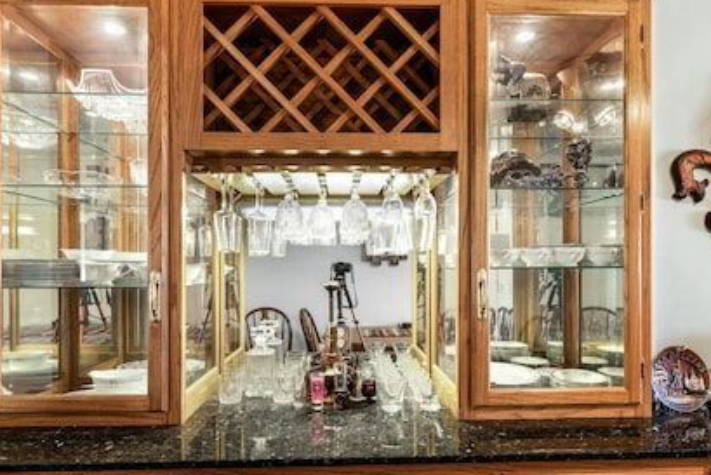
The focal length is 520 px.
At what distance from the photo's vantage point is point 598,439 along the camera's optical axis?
1.37 metres

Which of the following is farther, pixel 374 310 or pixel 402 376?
pixel 374 310

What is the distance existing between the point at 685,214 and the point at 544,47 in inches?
29.4

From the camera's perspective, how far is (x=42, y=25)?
65.0 inches

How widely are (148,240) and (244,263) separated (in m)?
0.91

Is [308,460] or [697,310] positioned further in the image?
[697,310]

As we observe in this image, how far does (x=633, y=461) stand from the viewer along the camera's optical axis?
1.27 meters

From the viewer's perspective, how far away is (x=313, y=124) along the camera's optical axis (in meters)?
1.68

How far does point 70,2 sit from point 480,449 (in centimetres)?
168

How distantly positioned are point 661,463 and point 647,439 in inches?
3.8

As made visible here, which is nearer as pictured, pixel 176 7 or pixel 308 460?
pixel 308 460

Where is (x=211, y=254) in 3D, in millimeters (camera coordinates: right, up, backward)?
(-545, -71, -1981)

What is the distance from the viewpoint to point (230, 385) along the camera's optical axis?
176 cm

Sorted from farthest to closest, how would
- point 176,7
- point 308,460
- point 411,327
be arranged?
1. point 411,327
2. point 176,7
3. point 308,460

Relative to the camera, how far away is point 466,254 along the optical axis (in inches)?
61.9

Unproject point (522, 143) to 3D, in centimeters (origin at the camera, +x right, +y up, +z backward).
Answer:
(54, 30, -172)

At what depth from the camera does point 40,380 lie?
1.57m

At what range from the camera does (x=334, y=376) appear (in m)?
1.73

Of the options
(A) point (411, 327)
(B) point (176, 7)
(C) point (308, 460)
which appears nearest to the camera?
(C) point (308, 460)

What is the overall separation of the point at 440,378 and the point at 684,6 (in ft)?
4.98

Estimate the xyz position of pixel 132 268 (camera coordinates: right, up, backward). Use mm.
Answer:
(-670, -99, -1578)

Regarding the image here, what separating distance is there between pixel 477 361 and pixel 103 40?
1.52 meters

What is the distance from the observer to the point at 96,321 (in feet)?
5.39
